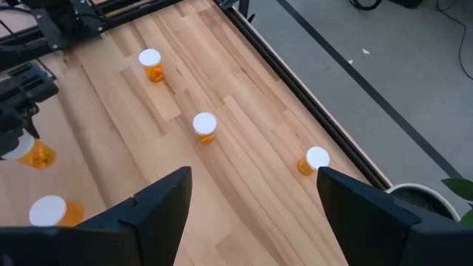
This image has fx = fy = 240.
Q1. What's the straight-line gap from fingertip to the orange bottle at column 55, row 211?
A1. 36.9 centimetres.

Q2. Is 20 centimetres more than the distance from the fingertips to the white plant pot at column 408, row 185?
A2. No.

